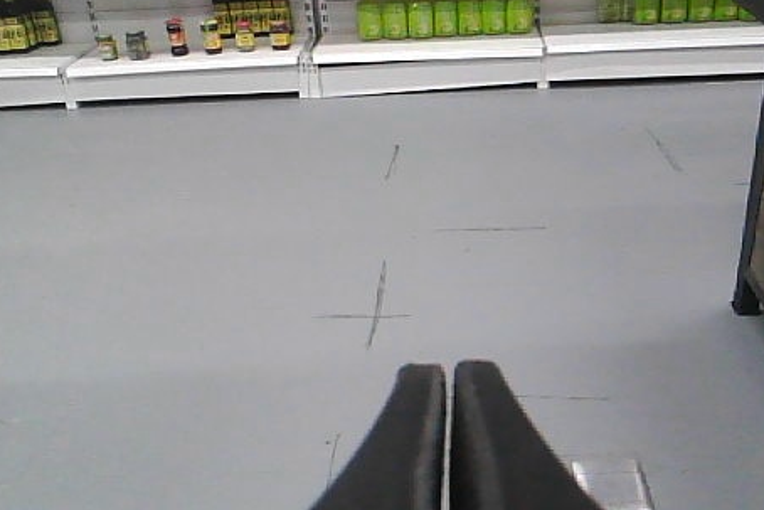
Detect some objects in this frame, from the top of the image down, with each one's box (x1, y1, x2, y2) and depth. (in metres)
- green bottle: [382, 2, 407, 40]; 3.341 m
- white store shelf: [311, 34, 544, 67]; 3.317 m

